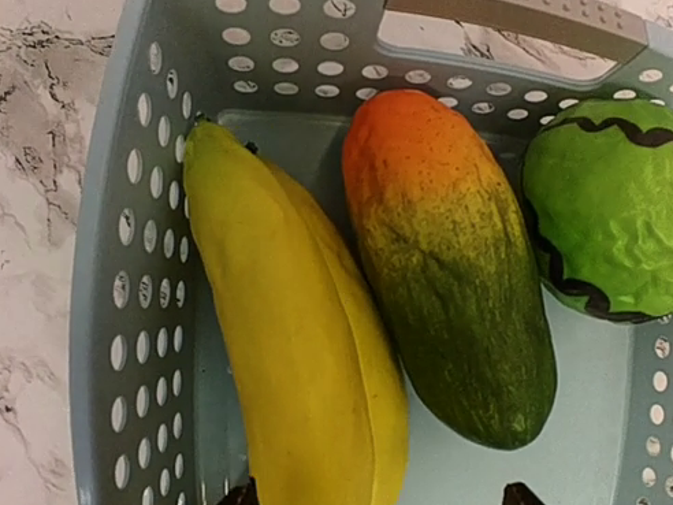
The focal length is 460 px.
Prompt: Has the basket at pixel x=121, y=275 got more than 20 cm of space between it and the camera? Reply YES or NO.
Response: NO

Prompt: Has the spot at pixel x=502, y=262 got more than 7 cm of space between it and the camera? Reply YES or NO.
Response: YES

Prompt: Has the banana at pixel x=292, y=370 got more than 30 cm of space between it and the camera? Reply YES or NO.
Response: NO

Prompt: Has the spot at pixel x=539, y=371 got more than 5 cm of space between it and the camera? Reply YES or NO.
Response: YES

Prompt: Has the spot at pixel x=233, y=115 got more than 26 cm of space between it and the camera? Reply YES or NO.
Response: NO

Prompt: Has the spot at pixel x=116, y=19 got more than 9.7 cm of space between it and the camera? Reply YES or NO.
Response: YES

